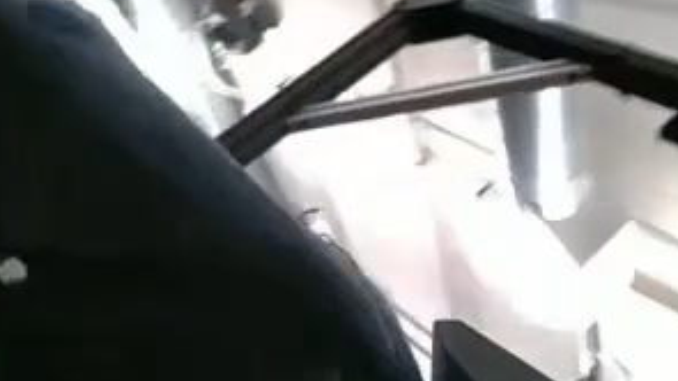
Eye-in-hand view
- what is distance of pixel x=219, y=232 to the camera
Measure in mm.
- 113 mm.
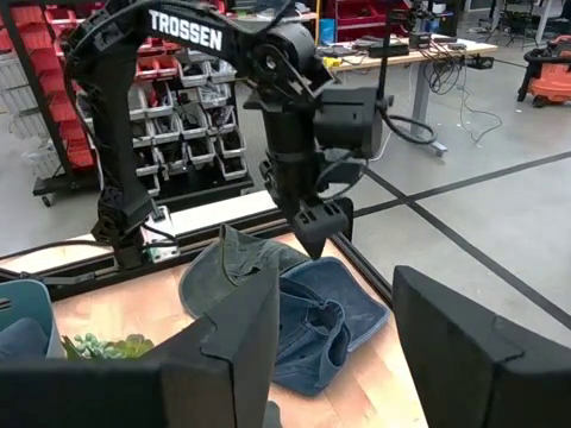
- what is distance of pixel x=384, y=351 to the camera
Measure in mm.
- 544 mm.
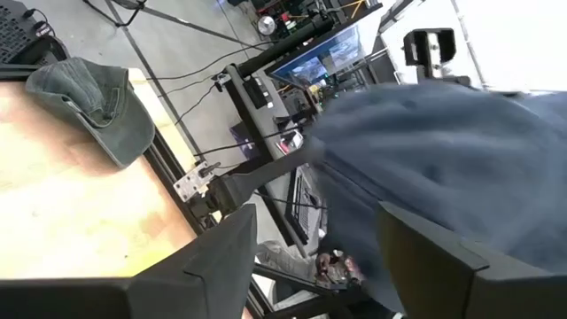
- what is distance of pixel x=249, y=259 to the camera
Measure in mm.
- 93 mm.
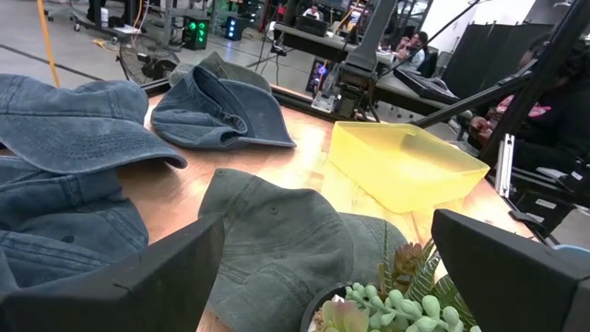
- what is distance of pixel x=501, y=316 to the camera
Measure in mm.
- 75 mm.
